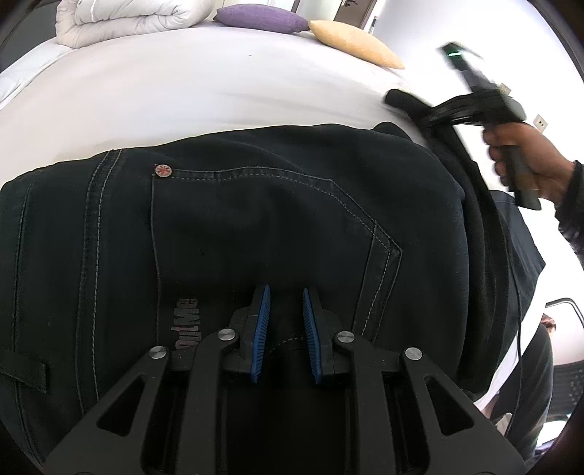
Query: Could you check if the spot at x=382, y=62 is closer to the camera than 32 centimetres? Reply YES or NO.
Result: NO
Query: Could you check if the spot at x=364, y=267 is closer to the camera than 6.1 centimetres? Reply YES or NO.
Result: NO
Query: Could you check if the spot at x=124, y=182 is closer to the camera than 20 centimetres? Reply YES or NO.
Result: YES
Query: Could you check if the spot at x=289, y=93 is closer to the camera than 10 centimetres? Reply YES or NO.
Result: NO
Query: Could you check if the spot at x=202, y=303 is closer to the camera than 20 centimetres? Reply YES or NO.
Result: YES
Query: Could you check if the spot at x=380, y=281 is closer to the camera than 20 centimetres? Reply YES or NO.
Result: YES
